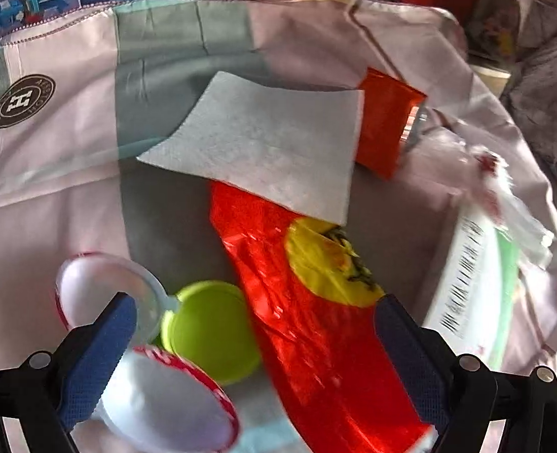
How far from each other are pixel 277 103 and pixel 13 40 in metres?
0.294

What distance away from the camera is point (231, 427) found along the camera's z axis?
12.7 centimetres

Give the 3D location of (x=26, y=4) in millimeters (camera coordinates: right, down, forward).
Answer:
(-253, -227, 176)

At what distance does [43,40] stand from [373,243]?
372mm

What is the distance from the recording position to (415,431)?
11.7cm

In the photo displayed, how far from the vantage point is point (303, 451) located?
0.141 metres

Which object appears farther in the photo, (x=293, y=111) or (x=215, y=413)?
(x=293, y=111)

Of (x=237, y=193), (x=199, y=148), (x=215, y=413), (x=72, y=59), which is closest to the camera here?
(x=215, y=413)

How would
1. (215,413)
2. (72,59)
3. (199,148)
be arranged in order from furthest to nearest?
1. (72,59)
2. (199,148)
3. (215,413)

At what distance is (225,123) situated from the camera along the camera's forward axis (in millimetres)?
237

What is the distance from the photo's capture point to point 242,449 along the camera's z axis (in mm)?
136

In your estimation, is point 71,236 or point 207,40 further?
point 207,40

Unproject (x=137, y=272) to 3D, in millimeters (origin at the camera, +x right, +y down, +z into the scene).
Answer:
(-73, 25, 150)

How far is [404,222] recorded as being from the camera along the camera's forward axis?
0.749ft

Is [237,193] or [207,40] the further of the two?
[207,40]

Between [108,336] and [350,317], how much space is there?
0.128 meters

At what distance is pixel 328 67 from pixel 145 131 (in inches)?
7.96

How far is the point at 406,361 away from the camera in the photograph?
0.084 m

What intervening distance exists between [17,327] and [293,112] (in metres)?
0.256

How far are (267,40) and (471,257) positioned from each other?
0.297 metres

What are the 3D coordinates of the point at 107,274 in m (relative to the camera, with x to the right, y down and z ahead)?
(-0.095, 0.028, 0.155)

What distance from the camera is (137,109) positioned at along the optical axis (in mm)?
227

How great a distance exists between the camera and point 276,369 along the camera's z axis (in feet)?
0.479
